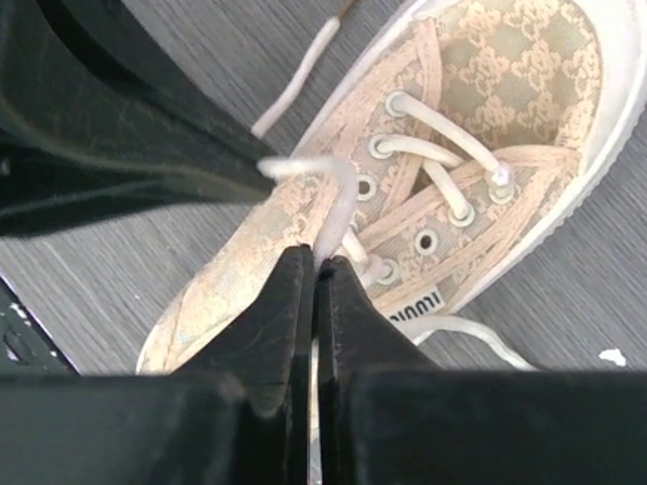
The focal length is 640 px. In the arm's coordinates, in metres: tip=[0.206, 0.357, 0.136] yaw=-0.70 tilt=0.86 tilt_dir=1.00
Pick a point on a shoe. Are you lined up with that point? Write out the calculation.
Shoe: at (480, 111)
Going straight down, the gripper lands at: (345, 242)
Offset right in the picture ≈ 0.045 m
Offset up in the picture ≈ 0.043 m
Picture right, in the arm's axes = (cos(yaw), sin(yaw)) = (cos(-0.70), sin(-0.70)) = (0.765, -0.644)
Picture up, in the arm's axes = (-sin(yaw), cos(yaw)) = (0.644, 0.765)
Move = offset right × picture right + offset up × picture up = 0.045 × (0.765, -0.644) + 0.043 × (0.644, 0.765) = (0.062, 0.004) m
Goal = tip + move = (0.206, 0.357) + (0.062, 0.004) = (0.268, 0.361) m
Length of the move = √(0.062² + 0.004²) = 0.062 m
Lined up (within 0.02 m)? 0.062 ≥ 0.02, so no
